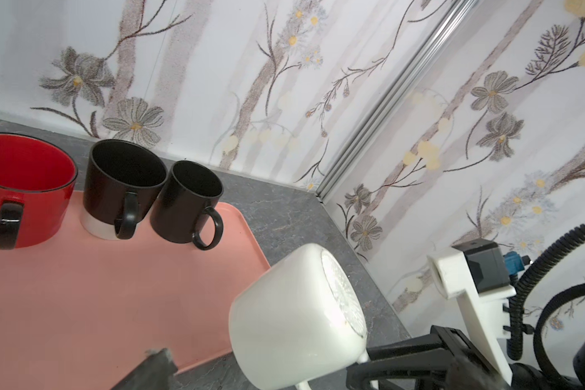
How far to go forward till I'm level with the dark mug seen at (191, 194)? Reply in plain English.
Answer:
About 30.5 centimetres along the axis.
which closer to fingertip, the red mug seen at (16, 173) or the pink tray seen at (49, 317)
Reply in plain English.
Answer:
Should be the pink tray.
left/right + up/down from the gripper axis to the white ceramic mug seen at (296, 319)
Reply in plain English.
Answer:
It's 0.6 centimetres to the left and 6.9 centimetres down.
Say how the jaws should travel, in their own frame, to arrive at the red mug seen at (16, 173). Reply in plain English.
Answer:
The hand-frame displacement from the fingertips to the red mug seen at (16, 173) is 32.9 centimetres to the left, 2.2 centimetres down and 24.3 centimetres forward.
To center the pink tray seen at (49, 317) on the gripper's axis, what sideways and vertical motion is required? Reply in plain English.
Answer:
In the gripper frame, pointing the fingers straight at the pink tray seen at (49, 317) calls for a shift of 25.9 centimetres to the left and 13.1 centimetres down.
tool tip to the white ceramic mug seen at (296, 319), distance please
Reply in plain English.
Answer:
10.9 centimetres.
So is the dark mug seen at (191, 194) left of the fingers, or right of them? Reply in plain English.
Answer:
It's left for the dark mug seen at (191, 194).
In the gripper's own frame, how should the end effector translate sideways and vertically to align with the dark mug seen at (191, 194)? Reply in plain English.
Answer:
To line the gripper up with the dark mug seen at (191, 194) in its own frame, it should move 16.2 centimetres to the left and 7.5 centimetres down.
